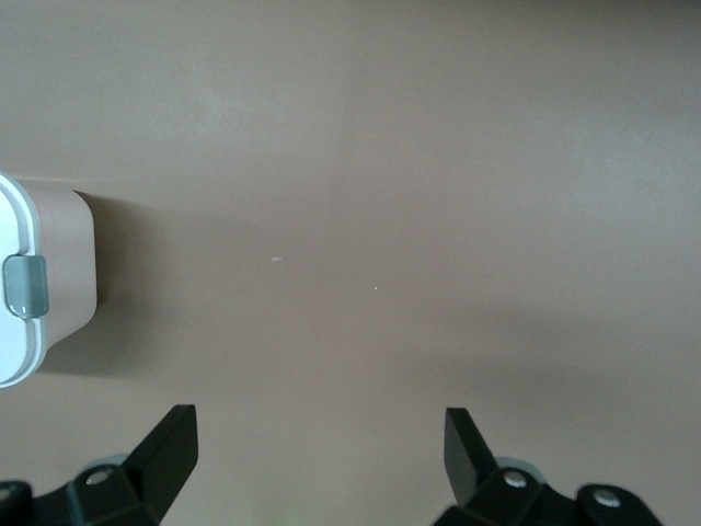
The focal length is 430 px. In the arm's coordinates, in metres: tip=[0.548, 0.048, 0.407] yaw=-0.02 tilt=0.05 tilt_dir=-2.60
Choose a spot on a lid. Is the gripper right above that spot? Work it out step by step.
Lid: pixel (23, 276)
Spot straight below the gripper: (356, 264)
Offset right in the picture ~ -0.330 m
Offset up in the picture ~ 0.013 m (measured parallel to the ground, though from here the point appears below the landing spot)
Picture right, in the arm's axes = (cos(yaw), sin(yaw)) = (cos(-0.02), sin(-0.02)) = (1.000, -0.020)
Picture up, in the arm's axes = (-sin(yaw), cos(yaw)) = (0.020, 1.000)
Move = offset right * picture right + offset up * picture up = -0.330 * (1.000, -0.020) + 0.013 * (0.020, 1.000) = (-0.330, 0.020) m
Goal = tip + move = (0.548, 0.048) + (-0.330, 0.020) = (0.218, 0.068) m
Length of the move = sqrt((-0.330)**2 + 0.020**2) = 0.331 m
Lined up (within 0.02 m)? 0.331 >= 0.02, so no
